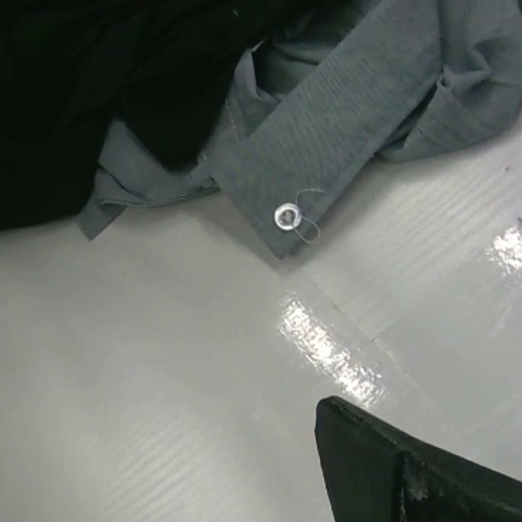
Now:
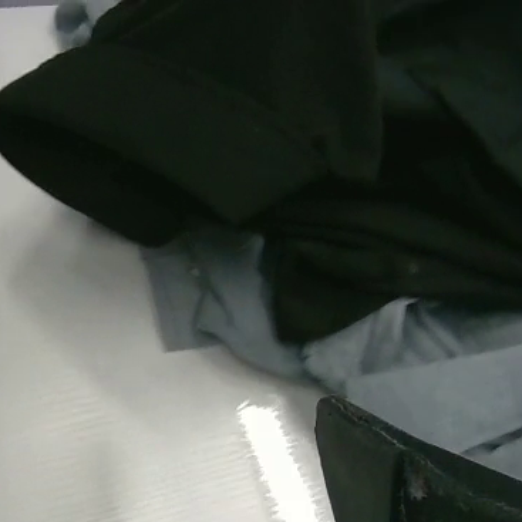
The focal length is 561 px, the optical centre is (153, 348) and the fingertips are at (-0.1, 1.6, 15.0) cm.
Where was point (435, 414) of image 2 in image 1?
[311, 149]
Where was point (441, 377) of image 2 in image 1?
[295, 109]
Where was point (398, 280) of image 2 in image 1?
[232, 37]
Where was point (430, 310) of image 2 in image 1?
[289, 38]
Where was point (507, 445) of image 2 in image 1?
[416, 128]
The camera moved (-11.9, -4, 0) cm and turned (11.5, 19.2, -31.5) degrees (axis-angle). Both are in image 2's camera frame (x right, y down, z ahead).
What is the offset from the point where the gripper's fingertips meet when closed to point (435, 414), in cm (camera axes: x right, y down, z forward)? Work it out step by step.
Same point in image 1: (311, 149)
Lens distortion: small
Without the rotation = (311, 149) rotated by (-11.5, -19.2, 31.5) degrees = (169, 324)
Shift in x = 169 - 435 = -266 px
Pixels from centre = 169 - 153 = 16 px
Depth = (focal length × move right - pixels from centre × move ahead) / shift = (561 × (-11.9) - 16 × 0) / (-266) = (-6675.9 - 0) / (-266) = -6675.9 / (-266) = 25.1 cm
Right of the camera ≈ 12.8 cm
Down from the camera ≈ 3.0 cm
From the fingertips = (right, down, depth) - fingertips = (12.8, 3.0, 25.1) - (-0.1, 1.6, 15.0) = (12.9, 1.4, 10.1) cm
Between the fingers? no
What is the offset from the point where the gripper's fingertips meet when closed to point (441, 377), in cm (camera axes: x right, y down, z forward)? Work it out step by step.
Same point in image 1: (295, 109)
Lens distortion: small
Without the rotation = (295, 109) rotated by (-11.5, -19.2, 31.5) degrees = (174, 286)
Shift in x = 174 - 441 = -267 px
Pixels from centre = 174 - 153 = 21 px
Depth = (focal length × move right - pixels from centre × move ahead) / shift = (561 × (-11.9) - 21 × 0) / (-267) = (-6675.9 - 0) / (-267) = -6675.9 / (-267) = 25.0 cm
Right of the camera ≈ 13.0 cm
Down from the camera ≈ 1.3 cm
From the fingertips = (right, down, depth) - fingertips = (13.0, 1.3, 25.0) - (-0.1, 1.6, 15.0) = (13.1, -0.3, 10.0) cm
Between the fingers? no
